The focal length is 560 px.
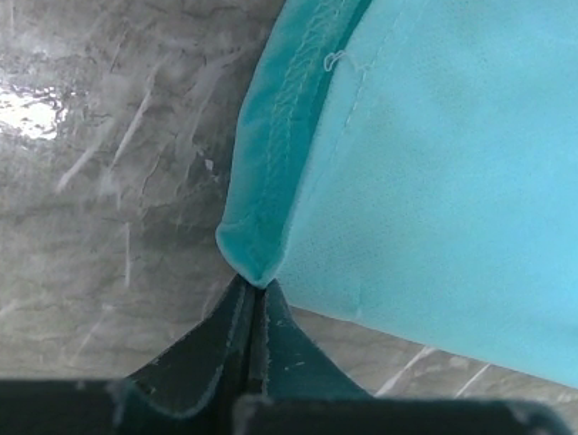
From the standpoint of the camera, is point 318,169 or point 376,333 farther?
point 376,333

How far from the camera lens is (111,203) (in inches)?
5.78

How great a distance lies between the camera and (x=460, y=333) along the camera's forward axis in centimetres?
19.1

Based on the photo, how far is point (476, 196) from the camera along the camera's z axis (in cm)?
16.7

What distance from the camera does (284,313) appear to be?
4.50 inches

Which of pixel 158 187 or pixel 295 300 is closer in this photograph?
pixel 158 187

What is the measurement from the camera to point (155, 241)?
15.5 centimetres

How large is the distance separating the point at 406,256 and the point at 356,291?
0.061 feet

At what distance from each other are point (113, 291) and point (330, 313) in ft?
0.22

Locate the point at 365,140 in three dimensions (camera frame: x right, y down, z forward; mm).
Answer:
(21, -21, 152)

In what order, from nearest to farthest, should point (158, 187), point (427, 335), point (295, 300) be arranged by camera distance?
point (158, 187), point (295, 300), point (427, 335)

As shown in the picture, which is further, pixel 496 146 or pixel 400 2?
pixel 496 146

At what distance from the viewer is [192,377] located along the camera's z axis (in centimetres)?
8.1

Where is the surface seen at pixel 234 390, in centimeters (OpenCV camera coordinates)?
(-0.8, 2.4, 7.7)

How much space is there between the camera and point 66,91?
13.2cm

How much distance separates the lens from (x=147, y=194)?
0.15 metres

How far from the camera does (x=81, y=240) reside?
0.491ft

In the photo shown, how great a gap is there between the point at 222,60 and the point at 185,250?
0.176 ft

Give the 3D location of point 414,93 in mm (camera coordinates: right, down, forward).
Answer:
(34, -33, 150)

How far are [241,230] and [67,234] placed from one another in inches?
1.84

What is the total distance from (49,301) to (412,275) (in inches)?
4.24

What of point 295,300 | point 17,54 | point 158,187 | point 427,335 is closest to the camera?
point 17,54
